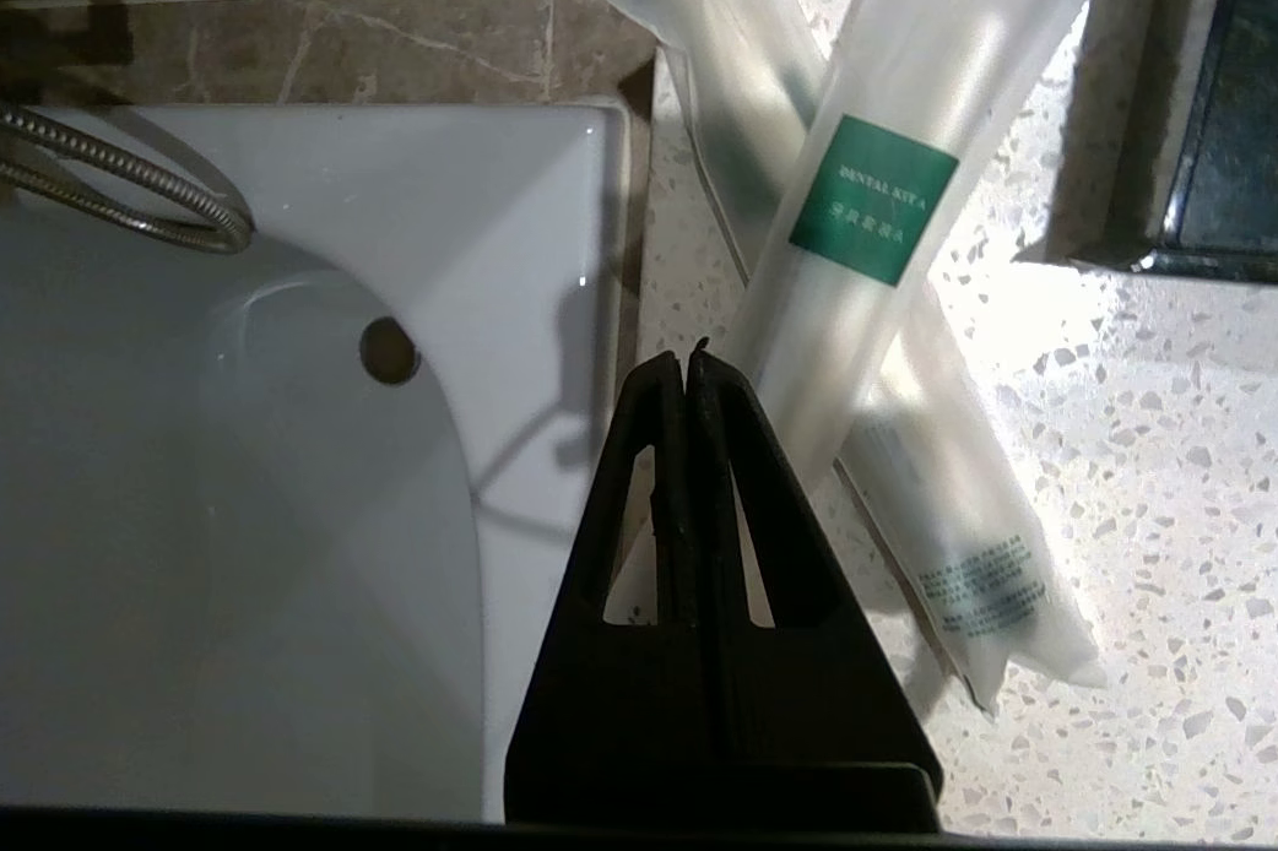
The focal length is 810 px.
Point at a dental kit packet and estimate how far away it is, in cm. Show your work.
Pixel: (873, 200)
Endpoints: (804, 142), (952, 225)
Size in pixels = sqrt((952 - 804)^2 + (225 - 142)^2) = 170 px
Physical size: about 3.7 cm
Depth = focal length * physical size / size in pixels = 810 * 3.7 / 170 = 17.6 cm
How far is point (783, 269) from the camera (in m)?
0.184
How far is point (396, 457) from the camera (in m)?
1.037
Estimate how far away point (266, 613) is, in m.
1.028
